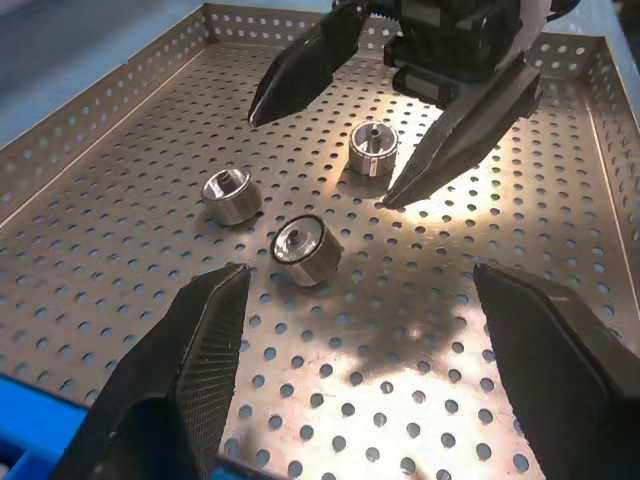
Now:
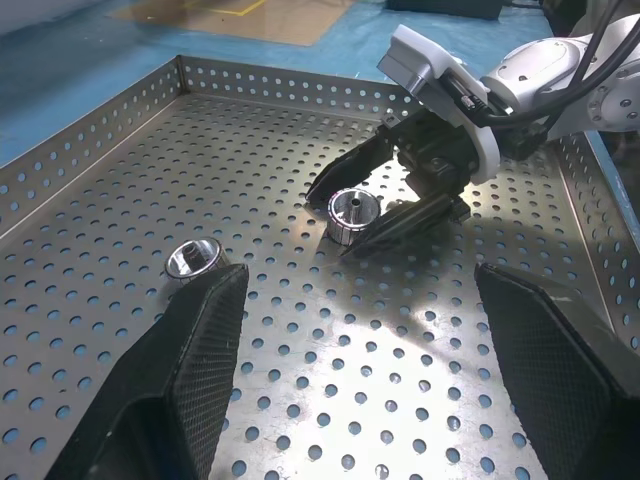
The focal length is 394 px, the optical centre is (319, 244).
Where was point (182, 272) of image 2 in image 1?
[218, 196]
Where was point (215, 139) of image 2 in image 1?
[243, 84]
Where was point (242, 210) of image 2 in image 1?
[269, 146]
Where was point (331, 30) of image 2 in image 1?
out of view
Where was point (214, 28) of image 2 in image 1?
out of view
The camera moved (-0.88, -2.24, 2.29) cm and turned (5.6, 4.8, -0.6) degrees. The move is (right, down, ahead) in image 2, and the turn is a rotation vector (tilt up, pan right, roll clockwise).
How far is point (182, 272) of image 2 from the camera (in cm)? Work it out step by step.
Match in image 1: (218, 196)
Lens distortion: small
Without the rotation = (218, 196) rotated by (-5.6, -4.8, 0.6) degrees = (183, 233)
Disparity in y = 233 - 272 = -39 px
Pixels from centre = 233 - 244 = -11 px
Depth = (focal length × move down - pixels from centre × move ahead) / disparity = (394 × (-2.24) - (-11) × 2.29) / (-39) = (-882.56 - (-25.19)) / (-39) = -857.37 / (-39) = 22.0 cm
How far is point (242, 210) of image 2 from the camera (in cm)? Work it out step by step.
Match in image 1: (269, 146)
Lens distortion: small
Without the rotation = (269, 146) rotated by (-5.6, -4.8, 0.6) degrees = (237, 184)
Disparity in y = 184 - 210 = -26 px
Pixels from centre = 184 - 244 = -60 px
Depth = (focal length × move down - pixels from centre × move ahead) / disparity = (394 × (-2.24) - (-60) × 2.29) / (-26) = (-882.56 - (-137.4)) / (-26) = -745.16 / (-26) = 28.7 cm
